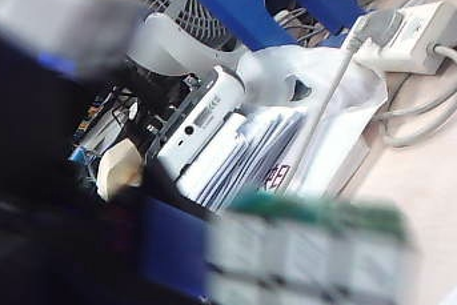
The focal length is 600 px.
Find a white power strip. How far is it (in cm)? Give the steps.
Pixel: (431, 25)
Edges: (386, 71), (452, 5)
Span in pixels = sqrt((452 - 386)^2 + (71 - 5)^2) = 93 px
Actual span ≈ 8.3 cm
Depth = focal length * actual span / span in pixels = 600 * 8.3 / 93 = 53.5 cm
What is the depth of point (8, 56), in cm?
17.0
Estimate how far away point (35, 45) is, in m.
0.164
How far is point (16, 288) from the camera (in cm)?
15.7
